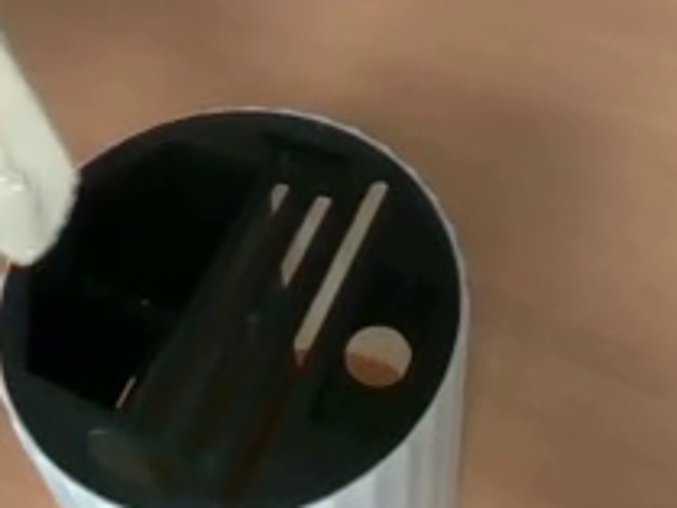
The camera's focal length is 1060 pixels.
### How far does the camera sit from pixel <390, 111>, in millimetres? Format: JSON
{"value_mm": 641}

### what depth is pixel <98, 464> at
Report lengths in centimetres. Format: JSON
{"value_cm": 31.2}

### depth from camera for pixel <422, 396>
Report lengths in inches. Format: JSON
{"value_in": 12.5}

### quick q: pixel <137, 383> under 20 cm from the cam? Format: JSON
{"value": false}

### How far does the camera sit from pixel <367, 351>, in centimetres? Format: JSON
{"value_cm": 32.5}

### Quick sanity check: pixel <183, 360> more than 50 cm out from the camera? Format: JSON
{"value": false}

